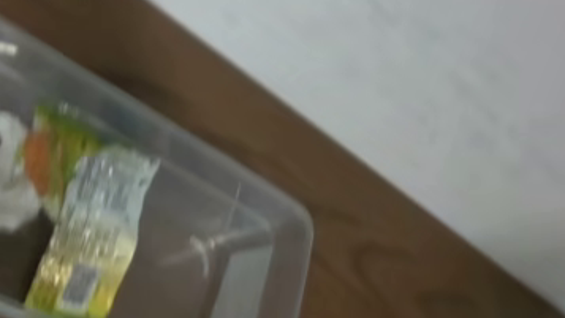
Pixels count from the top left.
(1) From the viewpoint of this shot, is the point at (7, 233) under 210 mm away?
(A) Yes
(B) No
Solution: B
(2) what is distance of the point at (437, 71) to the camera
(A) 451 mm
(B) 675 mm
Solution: A
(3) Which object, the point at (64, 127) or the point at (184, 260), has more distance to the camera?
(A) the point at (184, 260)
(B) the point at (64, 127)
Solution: A
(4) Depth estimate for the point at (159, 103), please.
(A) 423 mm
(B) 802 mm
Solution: A
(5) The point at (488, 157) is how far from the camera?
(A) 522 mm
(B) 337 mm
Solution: A
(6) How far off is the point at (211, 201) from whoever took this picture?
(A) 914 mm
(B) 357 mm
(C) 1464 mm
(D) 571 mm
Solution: B
